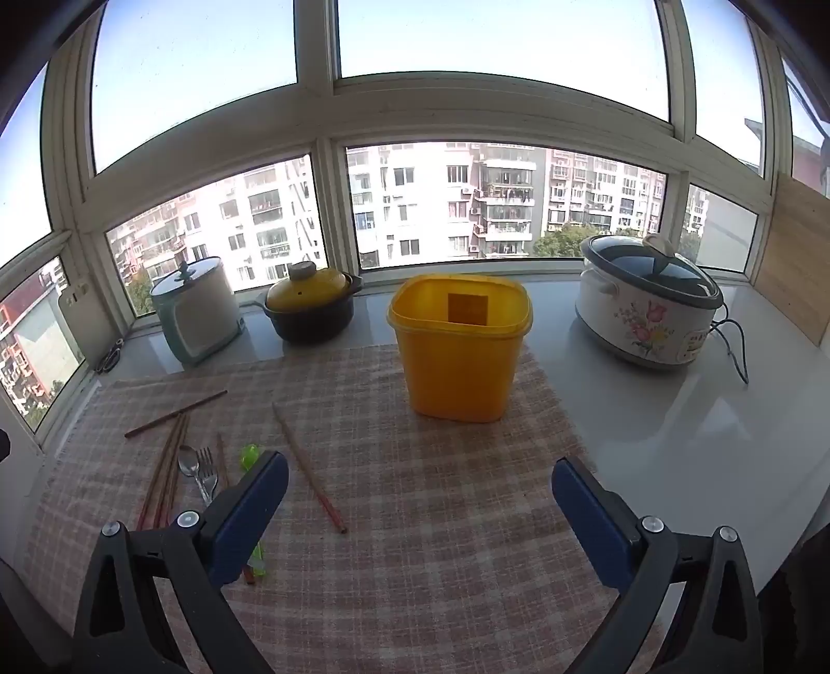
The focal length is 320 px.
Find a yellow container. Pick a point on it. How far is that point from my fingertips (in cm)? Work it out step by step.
Where the fingertips would meet: at (420, 448), depth ≈ 12.9 cm
Yellow container: at (459, 328), depth ≈ 28.1 cm
Ahead = object depth − fingertip depth = 28.1 − 12.9 = 15.2 cm
Right of the fingertips ≈ 3.6 cm
Down from the fingertips ≈ -6.5 cm
Total distance = √(ahead² + right² + down²) = √(15.2² + 3.6² + (-6.5)²) = 16.9 cm
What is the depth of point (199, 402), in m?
0.414
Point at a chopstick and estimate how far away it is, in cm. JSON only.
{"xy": [298, 452], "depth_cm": 34.6}
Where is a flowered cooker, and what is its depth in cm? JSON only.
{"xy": [649, 303], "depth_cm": 34.9}
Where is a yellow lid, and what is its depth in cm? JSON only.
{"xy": [306, 289], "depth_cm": 48.0}
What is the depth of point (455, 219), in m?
0.644
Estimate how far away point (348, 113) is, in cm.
42.6
